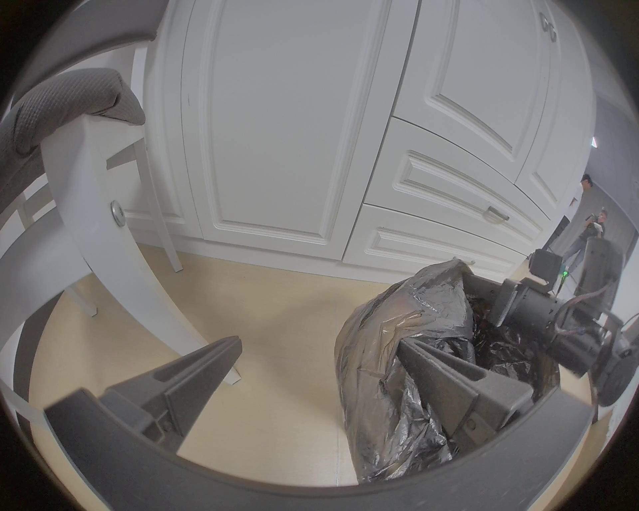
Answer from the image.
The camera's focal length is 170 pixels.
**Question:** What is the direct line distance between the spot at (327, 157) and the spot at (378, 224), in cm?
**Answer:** 19 cm.

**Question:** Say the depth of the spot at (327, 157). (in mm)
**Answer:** 297 mm.

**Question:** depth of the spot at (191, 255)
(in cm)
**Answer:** 49 cm.

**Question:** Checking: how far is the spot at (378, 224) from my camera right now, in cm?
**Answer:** 39 cm.

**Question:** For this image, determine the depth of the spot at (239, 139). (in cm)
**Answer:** 27 cm.

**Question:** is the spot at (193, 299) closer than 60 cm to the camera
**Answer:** Yes.

